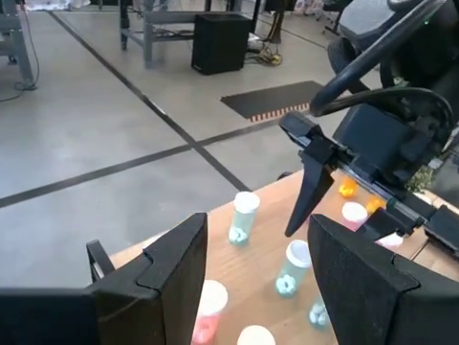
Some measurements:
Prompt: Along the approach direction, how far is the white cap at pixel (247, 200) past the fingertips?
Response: 20.2 cm

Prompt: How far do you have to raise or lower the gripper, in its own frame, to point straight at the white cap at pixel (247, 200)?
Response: 8.2 cm down

